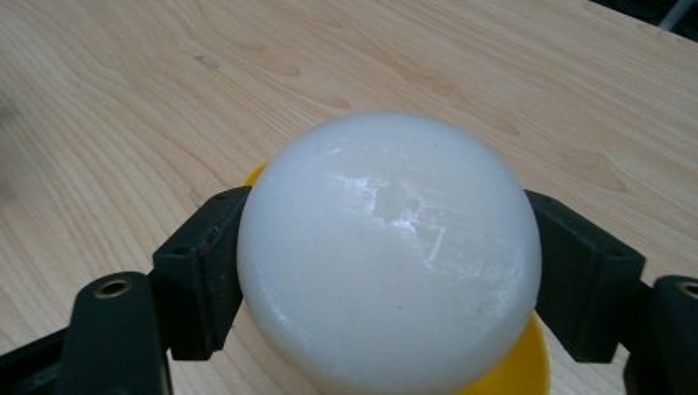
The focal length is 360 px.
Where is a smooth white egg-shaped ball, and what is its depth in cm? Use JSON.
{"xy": [389, 244], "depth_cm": 6.9}
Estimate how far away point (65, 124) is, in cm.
23.9
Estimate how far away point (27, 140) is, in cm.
23.2
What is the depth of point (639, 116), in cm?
23.8
